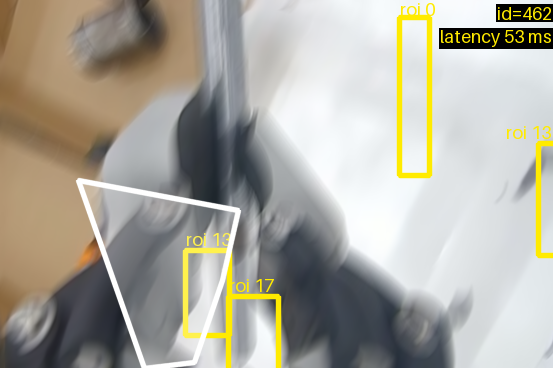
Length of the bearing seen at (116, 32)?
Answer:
3.3 inches.
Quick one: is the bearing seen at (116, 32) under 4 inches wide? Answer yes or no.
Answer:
Yes.
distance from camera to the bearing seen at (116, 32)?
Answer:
12.9 inches.
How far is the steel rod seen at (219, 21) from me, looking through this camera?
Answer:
4.7 inches.
